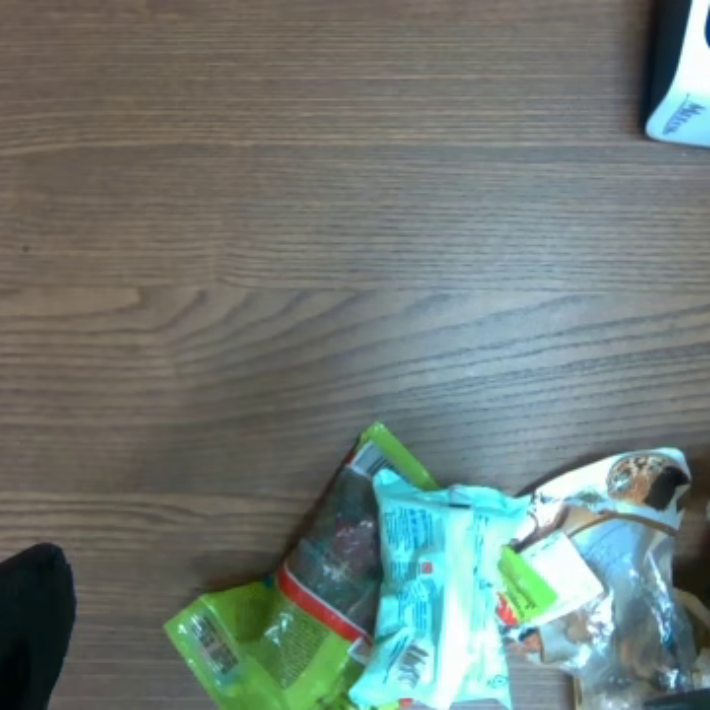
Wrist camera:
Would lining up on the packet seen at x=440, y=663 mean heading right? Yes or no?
Yes.
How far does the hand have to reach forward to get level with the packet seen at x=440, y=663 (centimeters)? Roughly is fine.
About 15 cm.
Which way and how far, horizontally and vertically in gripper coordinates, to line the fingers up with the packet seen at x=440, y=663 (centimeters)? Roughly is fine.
Right by 2 cm, down by 20 cm.
